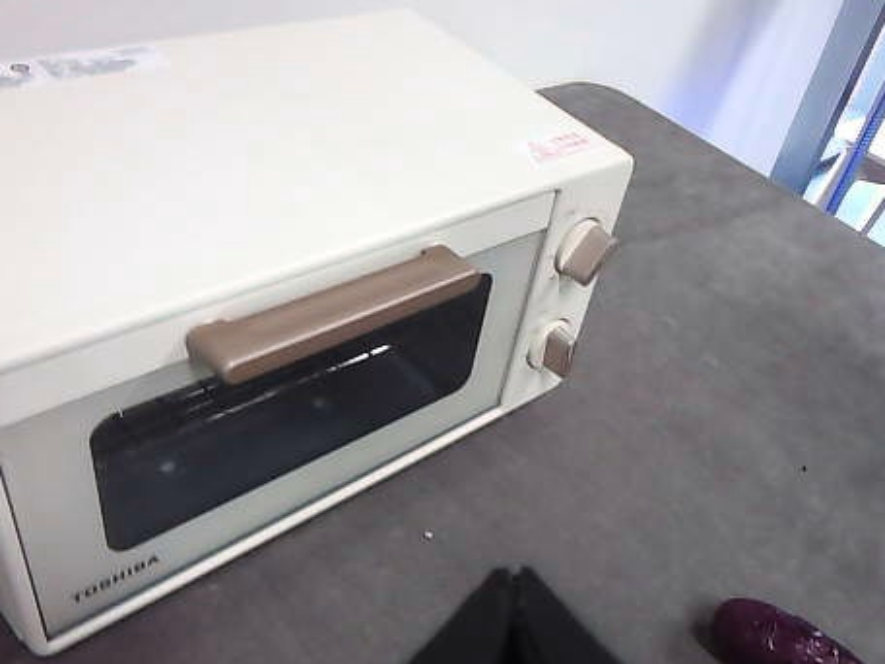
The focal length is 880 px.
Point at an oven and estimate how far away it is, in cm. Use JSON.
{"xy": [247, 284], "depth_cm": 35.5}
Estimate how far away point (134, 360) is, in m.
0.338
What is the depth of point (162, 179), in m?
0.391
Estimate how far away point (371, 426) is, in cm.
49.8
